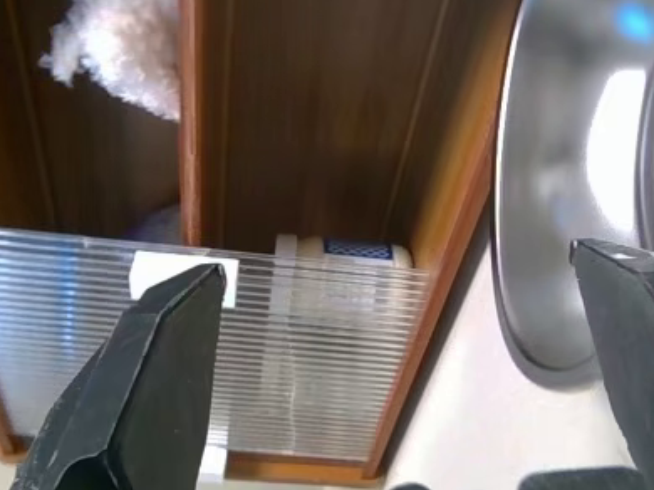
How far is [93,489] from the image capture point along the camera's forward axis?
0.223 ft

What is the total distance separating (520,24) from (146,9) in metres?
0.187

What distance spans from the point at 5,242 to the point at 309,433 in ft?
0.939

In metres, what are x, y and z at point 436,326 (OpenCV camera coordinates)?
(0.075, 0.056, 0.453)

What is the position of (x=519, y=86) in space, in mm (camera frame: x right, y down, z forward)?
(66, -55, 226)

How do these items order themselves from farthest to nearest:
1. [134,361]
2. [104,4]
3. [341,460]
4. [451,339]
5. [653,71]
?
[341,460] → [451,339] → [104,4] → [653,71] → [134,361]

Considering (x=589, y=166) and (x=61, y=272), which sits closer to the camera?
(x=589, y=166)

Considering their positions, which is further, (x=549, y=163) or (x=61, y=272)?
(x=61, y=272)

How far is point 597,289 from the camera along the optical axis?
10.5cm

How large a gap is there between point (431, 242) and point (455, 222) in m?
0.052

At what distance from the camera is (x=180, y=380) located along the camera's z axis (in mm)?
88

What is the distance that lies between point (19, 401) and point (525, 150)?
43.0 cm

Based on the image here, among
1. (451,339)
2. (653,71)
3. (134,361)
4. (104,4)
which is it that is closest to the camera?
(134,361)

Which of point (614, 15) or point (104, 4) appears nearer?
point (614, 15)

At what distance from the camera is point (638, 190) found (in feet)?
0.647

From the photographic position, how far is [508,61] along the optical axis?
22.7 cm

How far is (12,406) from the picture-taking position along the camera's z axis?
1.637 feet

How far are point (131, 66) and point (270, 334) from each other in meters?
0.211

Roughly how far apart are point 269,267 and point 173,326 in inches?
13.10

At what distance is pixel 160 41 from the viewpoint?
327 mm

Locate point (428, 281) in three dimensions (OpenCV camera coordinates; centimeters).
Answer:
(6.5, 2.3, 42.3)

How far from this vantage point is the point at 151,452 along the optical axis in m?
0.076

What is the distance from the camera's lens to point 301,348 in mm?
470
